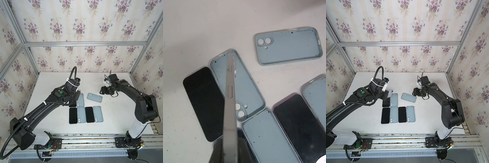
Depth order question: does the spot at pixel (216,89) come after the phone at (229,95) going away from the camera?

Yes

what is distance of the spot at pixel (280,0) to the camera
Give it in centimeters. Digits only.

36.5

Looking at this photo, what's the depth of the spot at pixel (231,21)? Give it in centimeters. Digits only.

35.2

